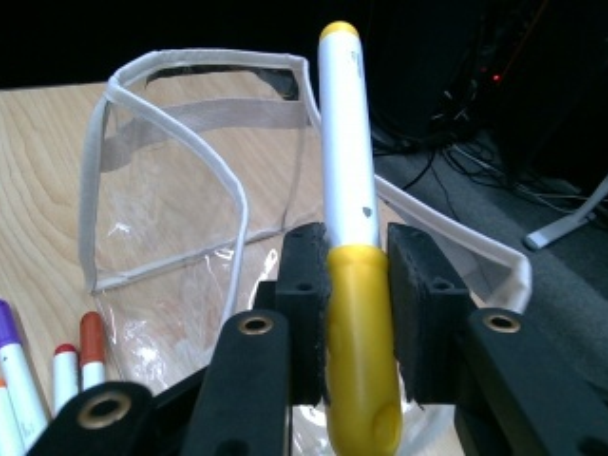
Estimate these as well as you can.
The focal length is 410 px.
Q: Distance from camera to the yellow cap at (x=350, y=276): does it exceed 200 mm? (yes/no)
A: No
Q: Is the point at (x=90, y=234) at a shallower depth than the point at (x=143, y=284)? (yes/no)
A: Yes
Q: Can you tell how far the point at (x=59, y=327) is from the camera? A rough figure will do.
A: 340 mm
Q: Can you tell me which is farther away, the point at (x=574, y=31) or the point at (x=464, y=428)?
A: The point at (x=574, y=31)
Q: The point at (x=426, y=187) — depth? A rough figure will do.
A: 1731 mm
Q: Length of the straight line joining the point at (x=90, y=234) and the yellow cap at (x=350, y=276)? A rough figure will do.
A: 248 mm
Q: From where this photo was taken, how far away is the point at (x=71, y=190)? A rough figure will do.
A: 439 mm
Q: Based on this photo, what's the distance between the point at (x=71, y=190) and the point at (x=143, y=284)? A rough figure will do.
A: 143 mm
